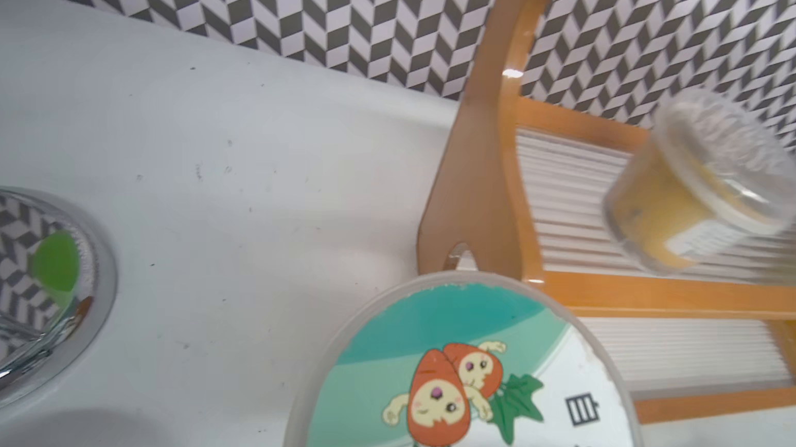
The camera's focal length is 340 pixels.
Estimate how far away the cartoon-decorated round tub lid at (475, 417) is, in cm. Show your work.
Real size ≈ 7.3 cm
Endpoints: (290, 417), (634, 417)
Size in pixels = 634 - 290 = 344 px
Distance = focal length × real size / size in pixels = 340 × 7.3 / 344 = 7.2 cm
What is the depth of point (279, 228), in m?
0.316
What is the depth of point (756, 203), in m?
0.152
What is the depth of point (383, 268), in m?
0.329
